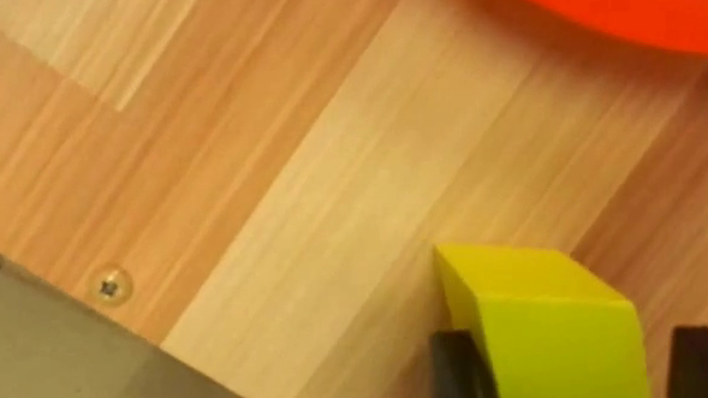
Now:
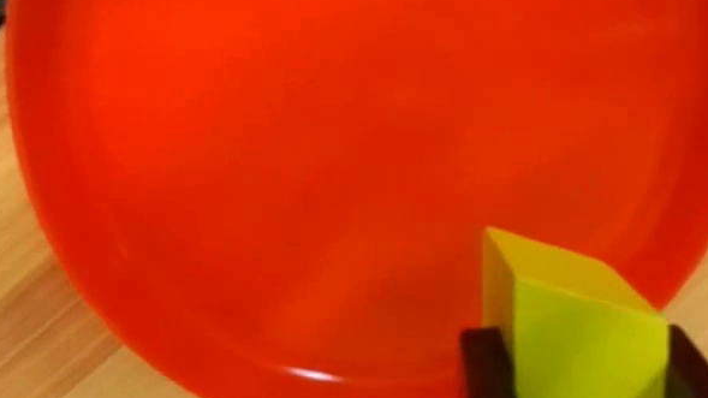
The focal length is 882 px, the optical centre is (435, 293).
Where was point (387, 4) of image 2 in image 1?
out of view
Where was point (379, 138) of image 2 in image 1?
out of view
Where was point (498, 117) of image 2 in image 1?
out of view
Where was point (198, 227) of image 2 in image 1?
out of view
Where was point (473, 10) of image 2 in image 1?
out of view
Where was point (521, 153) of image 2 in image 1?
out of view
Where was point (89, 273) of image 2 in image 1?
out of view
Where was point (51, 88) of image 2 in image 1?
out of view
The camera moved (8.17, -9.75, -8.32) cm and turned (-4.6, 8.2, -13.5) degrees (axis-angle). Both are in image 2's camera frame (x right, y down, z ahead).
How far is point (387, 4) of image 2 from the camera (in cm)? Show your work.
In image 1: out of view, so can't triangulate
Estimated depth ≈ 22.7 cm
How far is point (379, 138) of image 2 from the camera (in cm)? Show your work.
In image 1: out of view, so can't triangulate
Estimated depth ≈ 24.2 cm
